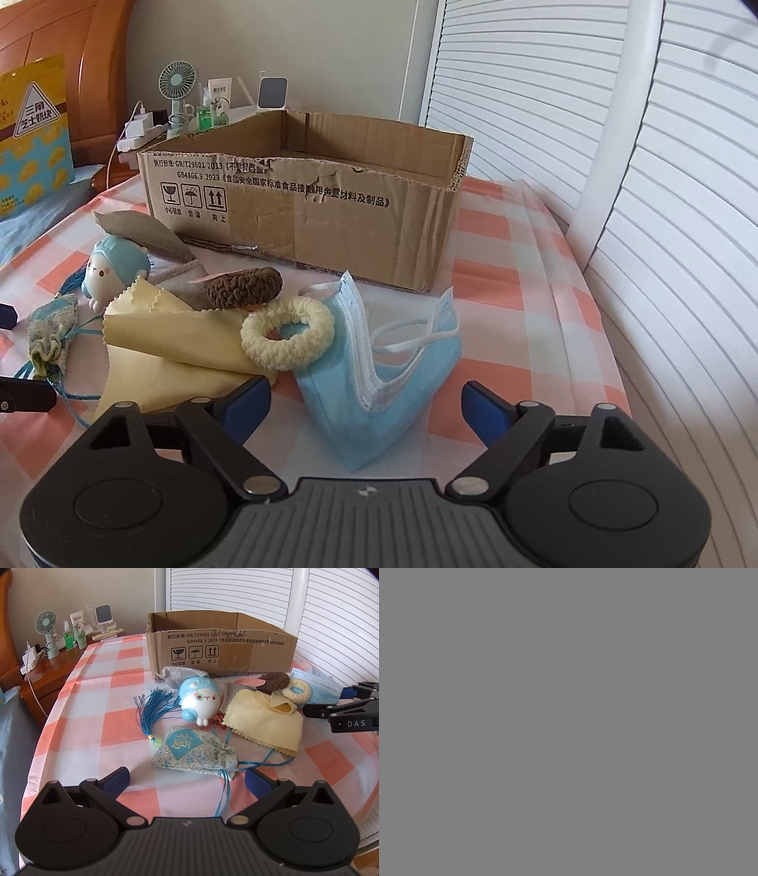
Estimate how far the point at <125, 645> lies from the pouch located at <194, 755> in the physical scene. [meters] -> Looks like 0.363 metres.
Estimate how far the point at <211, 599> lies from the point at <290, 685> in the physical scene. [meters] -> Looks like 0.660 metres.
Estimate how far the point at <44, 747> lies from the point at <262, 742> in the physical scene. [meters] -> Looks like 0.255 metres.
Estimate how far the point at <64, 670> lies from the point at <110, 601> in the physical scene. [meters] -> Looks like 0.549 metres.
